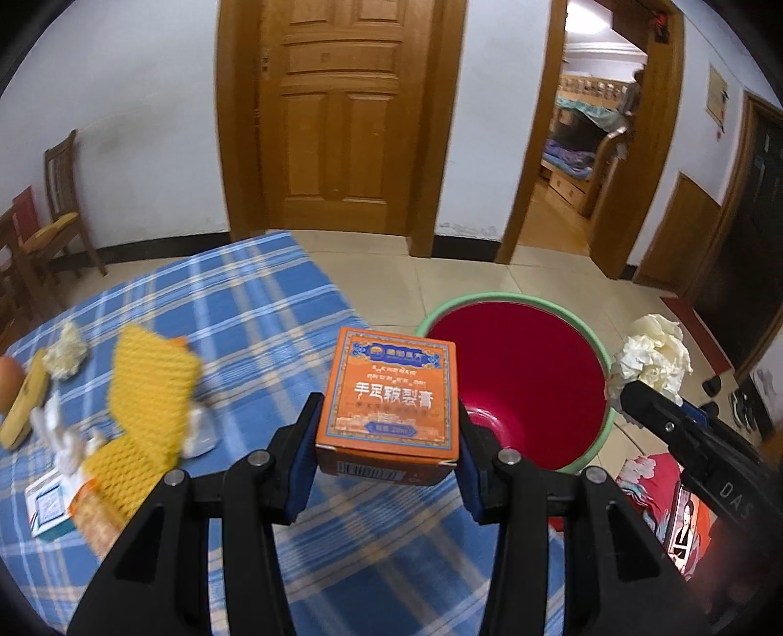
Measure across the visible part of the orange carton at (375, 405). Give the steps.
True span: about 4.2 cm
Edge pixels: (326, 398), (457, 417)
Span in pixels = sqrt((457 - 326)^2 + (417 - 398)^2) = 132 px
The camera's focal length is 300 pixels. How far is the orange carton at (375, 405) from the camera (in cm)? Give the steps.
Depth = focal length * true span / span in pixels = 300 * 4.2 / 132 = 9.5 cm
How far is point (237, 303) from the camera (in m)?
0.287
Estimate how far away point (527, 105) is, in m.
0.906
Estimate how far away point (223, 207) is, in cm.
118.3
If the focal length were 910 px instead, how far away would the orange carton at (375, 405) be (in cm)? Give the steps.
Depth = focal length * true span / span in pixels = 910 * 4.2 / 132 = 29.0 cm
